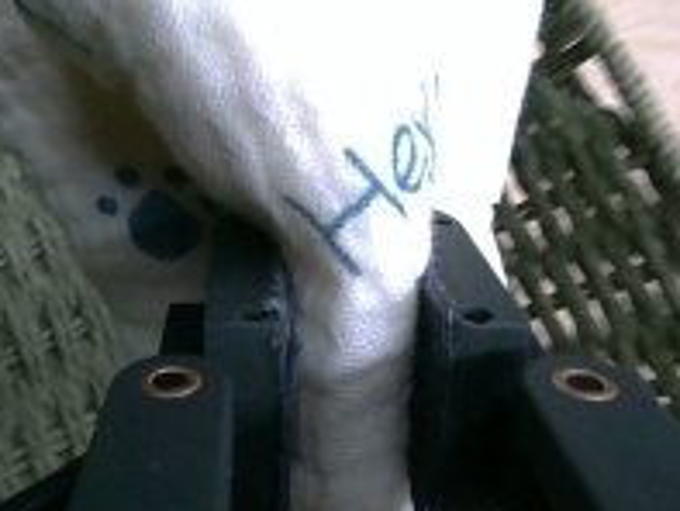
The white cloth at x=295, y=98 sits 8 cm from the camera.
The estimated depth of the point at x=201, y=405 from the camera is 7 cm.
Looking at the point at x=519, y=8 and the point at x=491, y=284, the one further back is the point at x=519, y=8.
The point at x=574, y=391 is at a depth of 7 cm.
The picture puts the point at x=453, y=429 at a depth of 8 cm.
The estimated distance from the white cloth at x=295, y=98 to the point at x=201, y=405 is 4 cm.
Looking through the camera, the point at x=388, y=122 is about 9 cm away.
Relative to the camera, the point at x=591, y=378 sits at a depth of 8 cm.
